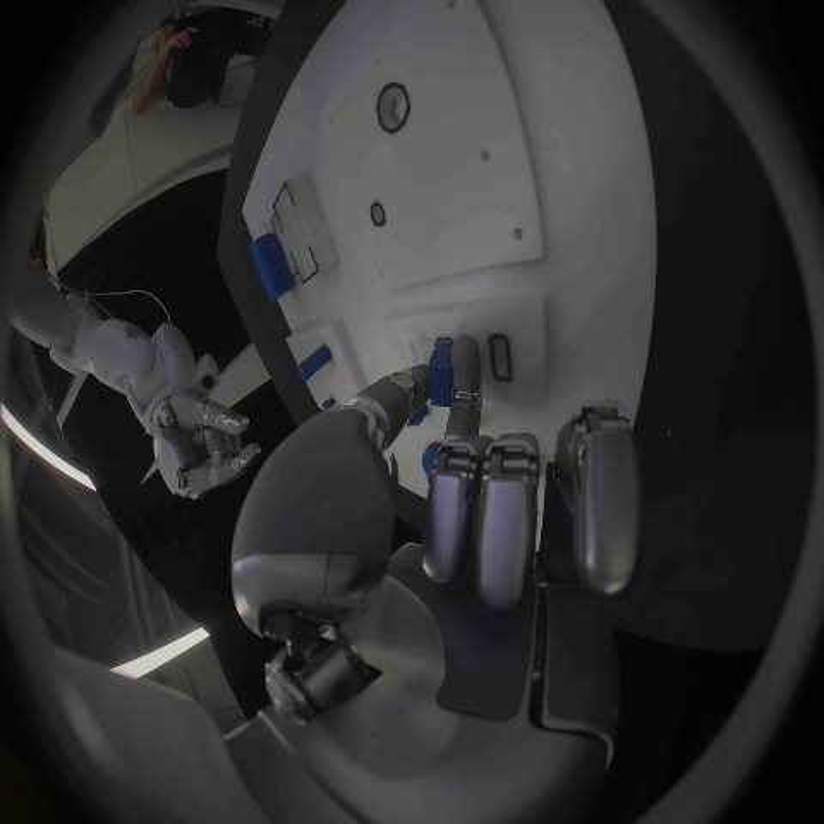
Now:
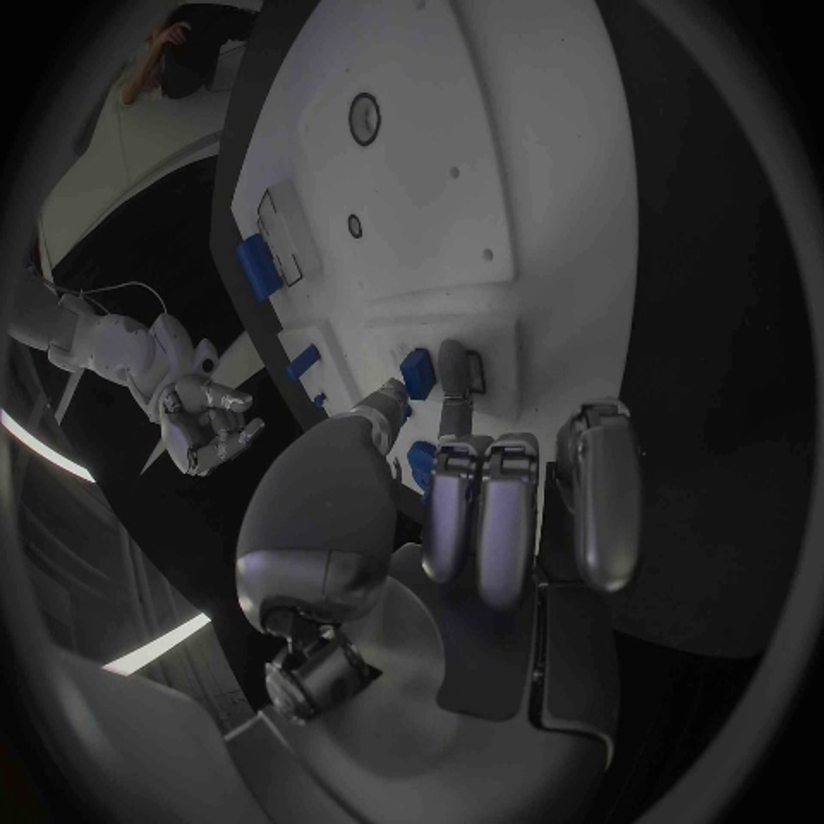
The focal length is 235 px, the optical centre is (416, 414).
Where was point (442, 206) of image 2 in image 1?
[470, 189]
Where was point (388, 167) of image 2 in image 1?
[416, 152]
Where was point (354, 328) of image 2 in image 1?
[370, 325]
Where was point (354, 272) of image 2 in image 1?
[374, 262]
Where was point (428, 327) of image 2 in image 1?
[451, 314]
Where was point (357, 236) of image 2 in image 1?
[380, 224]
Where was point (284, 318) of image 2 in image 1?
[293, 321]
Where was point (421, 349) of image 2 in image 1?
[443, 338]
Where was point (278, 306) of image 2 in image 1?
[288, 309]
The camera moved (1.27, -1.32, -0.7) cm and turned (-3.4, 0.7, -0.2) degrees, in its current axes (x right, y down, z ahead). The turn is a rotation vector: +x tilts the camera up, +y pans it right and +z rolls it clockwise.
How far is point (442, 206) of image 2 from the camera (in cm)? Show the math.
In image 1: (470, 189)
Lens distortion: too large to triangulate
Depth by eye ~ 8.9 cm
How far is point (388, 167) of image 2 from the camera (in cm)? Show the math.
In image 1: (416, 152)
Lens distortion: too large to triangulate
Depth by eye ~ 8.9 cm
